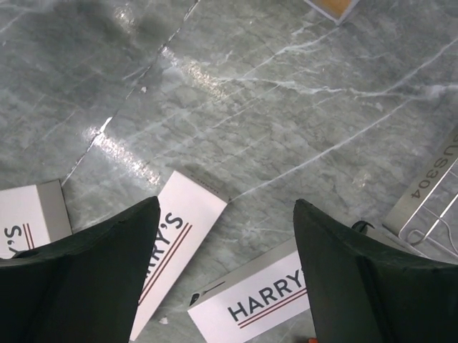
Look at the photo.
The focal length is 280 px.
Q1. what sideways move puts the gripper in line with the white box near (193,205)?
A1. 1.2 in left

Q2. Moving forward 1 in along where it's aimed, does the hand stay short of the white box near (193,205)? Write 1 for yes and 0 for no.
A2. 1

